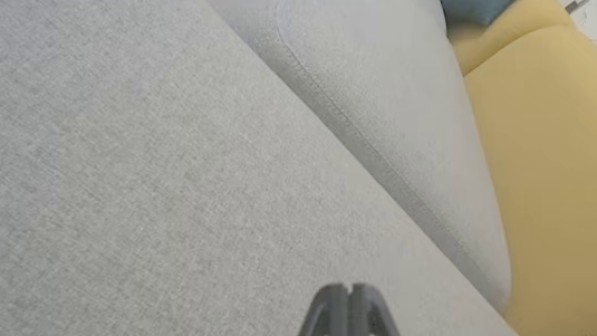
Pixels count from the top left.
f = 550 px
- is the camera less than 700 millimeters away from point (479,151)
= No
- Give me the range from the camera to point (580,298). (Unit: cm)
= 74.7
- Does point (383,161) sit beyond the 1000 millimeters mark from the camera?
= No
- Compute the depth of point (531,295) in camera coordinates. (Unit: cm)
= 81.4
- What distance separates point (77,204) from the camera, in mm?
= 216
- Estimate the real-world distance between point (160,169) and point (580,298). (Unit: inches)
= 27.8
